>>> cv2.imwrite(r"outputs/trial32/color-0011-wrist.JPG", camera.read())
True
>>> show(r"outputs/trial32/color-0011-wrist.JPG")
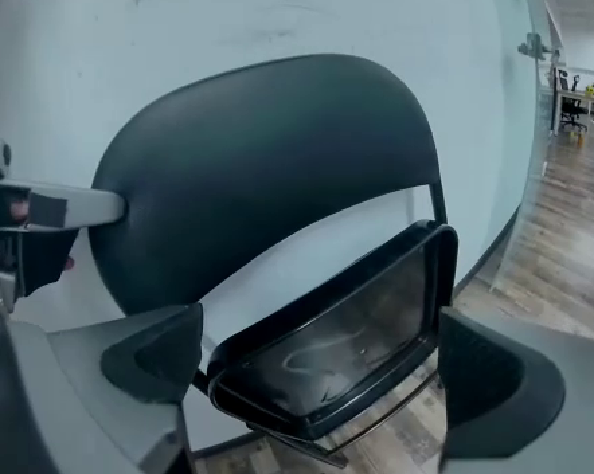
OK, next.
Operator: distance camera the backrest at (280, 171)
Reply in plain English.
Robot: From the look of it, the backrest at (280, 171) is 7.5 inches from the camera.
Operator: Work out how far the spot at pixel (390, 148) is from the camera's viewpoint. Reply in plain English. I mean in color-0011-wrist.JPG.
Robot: The spot at pixel (390, 148) is at a depth of 8.7 inches.
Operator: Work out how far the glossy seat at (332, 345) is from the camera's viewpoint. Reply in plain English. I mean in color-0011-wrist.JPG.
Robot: In camera coordinates, the glossy seat at (332, 345) has a depth of 11.3 inches.
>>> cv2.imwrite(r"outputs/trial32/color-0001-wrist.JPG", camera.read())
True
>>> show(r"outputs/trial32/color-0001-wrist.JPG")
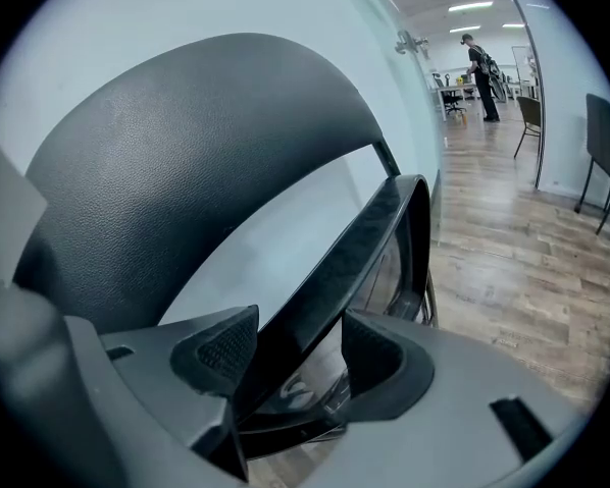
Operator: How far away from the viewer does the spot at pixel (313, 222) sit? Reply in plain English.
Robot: In camera coordinates, the spot at pixel (313, 222) has a depth of 10.6 inches.
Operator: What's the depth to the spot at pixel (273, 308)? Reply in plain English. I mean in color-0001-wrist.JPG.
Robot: The distance from the camera to the spot at pixel (273, 308) is 10.0 inches.
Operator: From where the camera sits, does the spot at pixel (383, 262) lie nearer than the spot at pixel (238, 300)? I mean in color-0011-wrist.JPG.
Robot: yes
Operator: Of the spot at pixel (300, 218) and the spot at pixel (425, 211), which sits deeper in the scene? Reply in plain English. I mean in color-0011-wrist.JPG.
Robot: Checking the spot at pixel (300, 218) against the spot at pixel (425, 211), the farther from the camera turns out to be the spot at pixel (425, 211).
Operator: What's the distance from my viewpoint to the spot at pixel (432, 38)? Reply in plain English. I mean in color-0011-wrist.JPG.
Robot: The scene depth at the spot at pixel (432, 38) is 8.3 inches.
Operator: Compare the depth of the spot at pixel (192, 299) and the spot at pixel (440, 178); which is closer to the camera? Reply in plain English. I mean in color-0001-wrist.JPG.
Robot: Depth-wise, of the spot at pixel (192, 299) and the spot at pixel (440, 178), the nearer is the spot at pixel (192, 299).
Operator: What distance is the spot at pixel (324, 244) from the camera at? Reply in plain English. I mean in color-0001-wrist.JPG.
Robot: The distance from the camera to the spot at pixel (324, 244) is 11.8 inches.
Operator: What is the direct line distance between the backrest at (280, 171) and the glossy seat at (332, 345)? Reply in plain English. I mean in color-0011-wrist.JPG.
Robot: The distance from the backrest at (280, 171) to the glossy seat at (332, 345) is 10.2 inches.
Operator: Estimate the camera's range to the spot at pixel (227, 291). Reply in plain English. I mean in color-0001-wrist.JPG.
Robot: The distance from the camera to the spot at pixel (227, 291) comes out to 7.7 inches.
